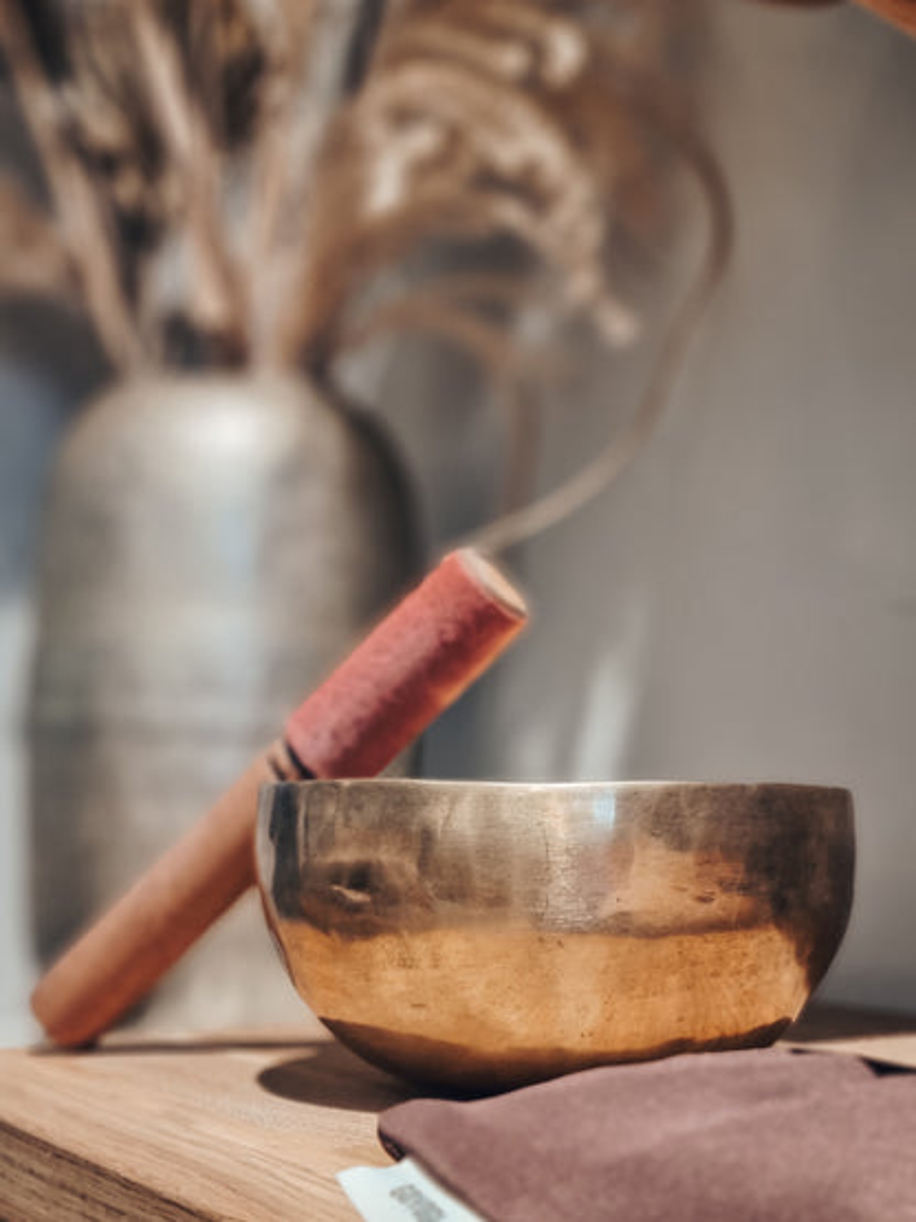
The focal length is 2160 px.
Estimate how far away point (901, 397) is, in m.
0.771
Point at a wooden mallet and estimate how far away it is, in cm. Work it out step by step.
Location: (304, 751)
Edge pixels: (45, 1029), (498, 575)
Span in pixels = √((498 − 45)² + (1029 − 575)²) = 641 px
Real span ≈ 16.8 cm
Distance = focal length × real span / span in pixels = 2160 × 16.8 / 641 = 56.6 cm
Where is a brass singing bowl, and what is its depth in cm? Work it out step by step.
Location: (553, 917)
Edge pixels: (271, 921), (848, 912)
Span in pixels = √((848 − 271)² + (921 − 912)²) = 577 px
Real span ≈ 13.3 cm
Distance = focal length × real span / span in pixels = 2160 × 13.3 / 577 = 49.8 cm
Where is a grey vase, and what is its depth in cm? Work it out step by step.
Location: (192, 637)
Edge pixels: (144, 1020), (254, 382)
Span in pixels = √((254 − 144)² + (1020 − 382)²) = 647 px
Real span ≈ 24.9 cm
Distance = focal length × real span / span in pixels = 2160 × 24.9 / 647 = 83.1 cm
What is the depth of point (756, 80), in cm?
84.6
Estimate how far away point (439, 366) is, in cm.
99.9
